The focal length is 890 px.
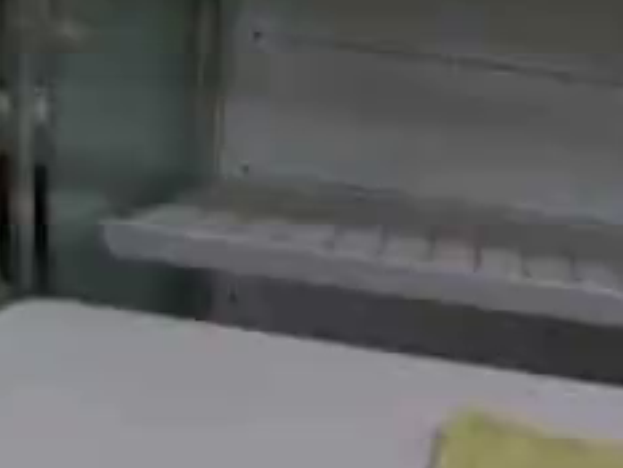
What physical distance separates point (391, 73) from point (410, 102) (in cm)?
4.9

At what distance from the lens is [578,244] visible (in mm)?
1145

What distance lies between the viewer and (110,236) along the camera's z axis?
3.418ft

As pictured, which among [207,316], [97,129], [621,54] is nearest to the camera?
[97,129]

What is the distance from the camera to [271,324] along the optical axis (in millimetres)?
1361

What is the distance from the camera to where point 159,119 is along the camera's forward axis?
1200mm

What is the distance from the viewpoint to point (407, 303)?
1.306 meters

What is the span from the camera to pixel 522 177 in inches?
50.48

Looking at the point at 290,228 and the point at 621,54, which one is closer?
the point at 290,228

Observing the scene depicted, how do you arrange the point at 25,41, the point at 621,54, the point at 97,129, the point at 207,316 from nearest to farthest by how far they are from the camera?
the point at 25,41 < the point at 97,129 < the point at 621,54 < the point at 207,316

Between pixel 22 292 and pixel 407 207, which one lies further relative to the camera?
pixel 407 207

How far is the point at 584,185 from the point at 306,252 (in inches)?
19.20

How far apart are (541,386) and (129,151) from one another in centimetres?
74.3

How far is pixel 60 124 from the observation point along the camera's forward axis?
94.7 centimetres

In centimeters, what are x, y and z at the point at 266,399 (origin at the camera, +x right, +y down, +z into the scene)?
(-2.1, 8.1, 43.4)

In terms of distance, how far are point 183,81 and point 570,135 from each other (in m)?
0.547

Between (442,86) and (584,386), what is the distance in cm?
85.6

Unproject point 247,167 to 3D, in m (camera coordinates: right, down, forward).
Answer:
(-0.089, -0.096, 1.361)

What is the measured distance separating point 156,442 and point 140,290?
0.820 meters

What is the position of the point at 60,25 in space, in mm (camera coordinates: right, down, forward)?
(-238, -198, 930)

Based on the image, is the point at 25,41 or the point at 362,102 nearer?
the point at 25,41

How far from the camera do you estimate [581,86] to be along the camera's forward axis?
1246 millimetres

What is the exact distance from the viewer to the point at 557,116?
4.132 feet
